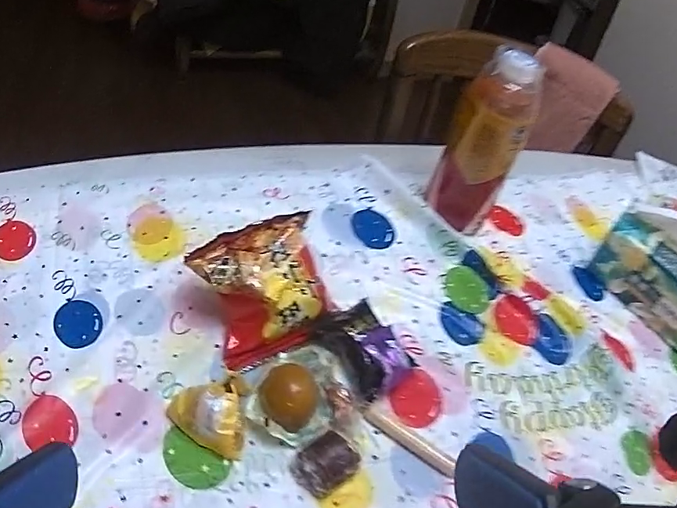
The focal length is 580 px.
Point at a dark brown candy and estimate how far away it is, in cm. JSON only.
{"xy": [325, 459], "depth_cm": 36.2}
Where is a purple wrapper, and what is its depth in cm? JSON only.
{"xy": [376, 348], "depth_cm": 41.1}
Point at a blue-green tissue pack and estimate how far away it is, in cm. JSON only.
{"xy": [661, 281], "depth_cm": 47.3}
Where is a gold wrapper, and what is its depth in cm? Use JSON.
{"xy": [207, 414], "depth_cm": 36.0}
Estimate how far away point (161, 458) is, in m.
0.37
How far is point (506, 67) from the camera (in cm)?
42.7
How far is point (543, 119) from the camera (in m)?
0.88
